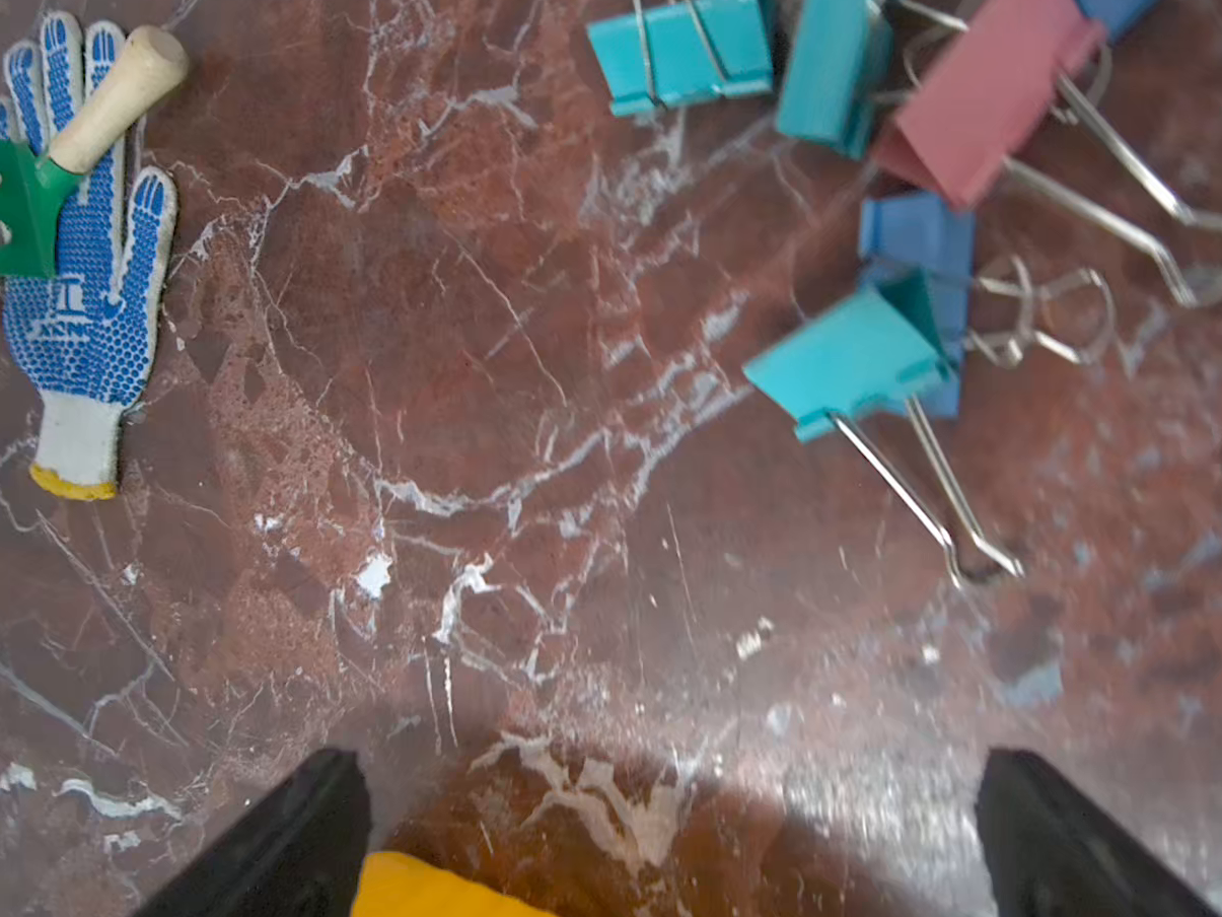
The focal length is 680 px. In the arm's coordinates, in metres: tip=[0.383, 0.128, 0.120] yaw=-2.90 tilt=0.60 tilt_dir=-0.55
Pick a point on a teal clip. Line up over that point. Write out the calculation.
Teal clip: at (852, 360)
Going straight down, the gripper lands at: (844, 557)
Offset right in the picture: about 0.008 m
Offset up in the picture: about 0.053 m
Picture right, in the arm's axes = (cos(yaw), sin(yaw)) = (cos(-2.90), sin(-2.90)) = (-0.971, -0.239)
Picture up, in the arm's axes = (-sin(yaw), cos(yaw)) = (0.239, -0.971)
Move = offset right * picture right + offset up * picture up = 0.008 * (-0.971, -0.239) + 0.053 * (0.239, -0.971) = (0.005, -0.053) m
New position = tip + move = (0.383, 0.128) + (0.005, -0.053) = (0.388, 0.075) m
Length of the move = sqrt(0.005^2 + (-0.053)^2) = 0.053 m
Lined up already (within 0.02 m)? 0.053 >= 0.02, so no
